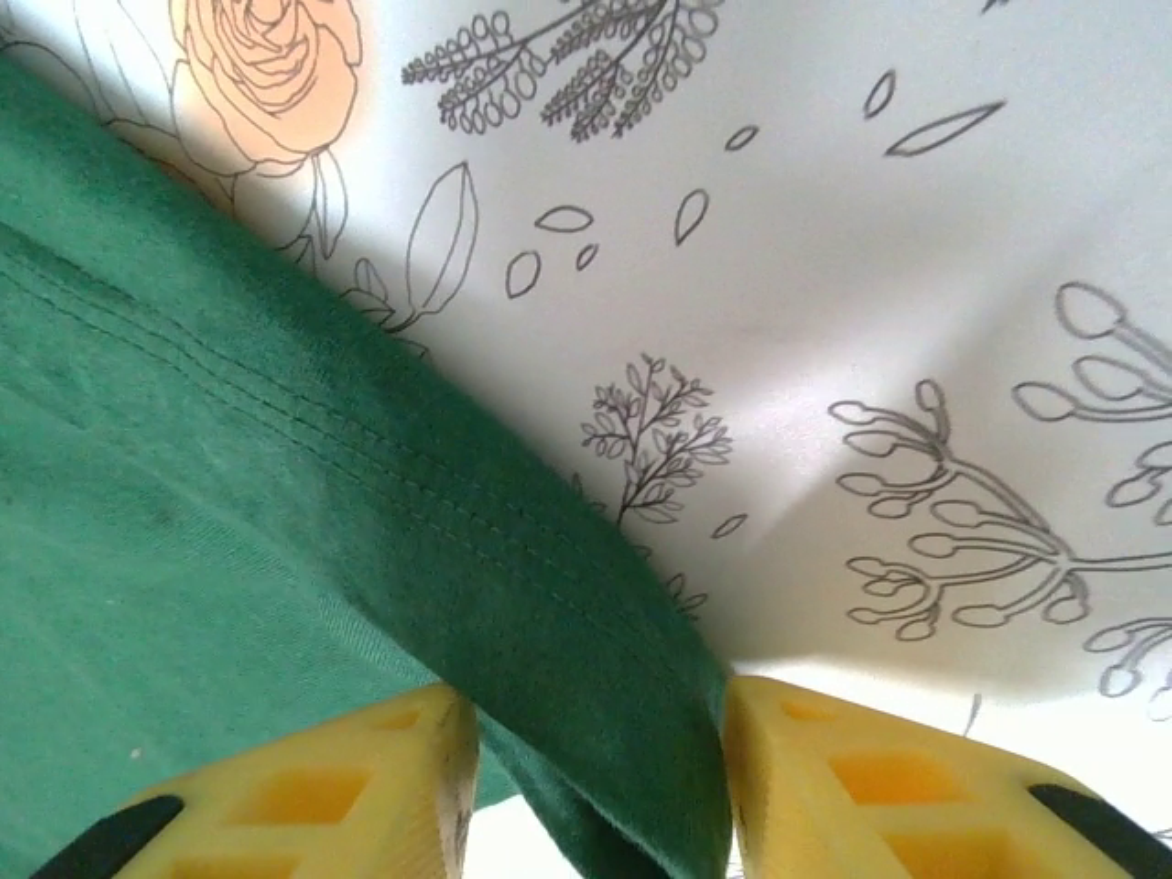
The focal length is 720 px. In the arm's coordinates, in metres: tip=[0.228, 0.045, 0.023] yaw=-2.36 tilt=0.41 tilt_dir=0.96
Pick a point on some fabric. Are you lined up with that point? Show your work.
Fabric: pixel (266, 530)
Where the gripper would land: (600, 711)
Error right in the picture ≈ -0.047 m
Error up in the picture ≈ 0.019 m
Picture right, in the arm's axes = (cos(yaw), sin(yaw)) = (cos(-2.36), sin(-2.36)) = (-0.710, -0.704)
Picture up, in the arm's axes = (-sin(yaw), cos(yaw)) = (0.704, -0.710)
Move = error right * picture right + error up * picture up = -0.047 * (-0.710, -0.704) + 0.019 * (0.704, -0.710) = (0.047, 0.020) m
Goal = tip + move = (0.228, 0.045) + (0.047, 0.020) = (0.275, 0.065) m
Length of the move = sqrt(0.047^2 + 0.020^2) = 0.051 m
Lined up (within 0.02 m)? 0.051 >= 0.02, so no
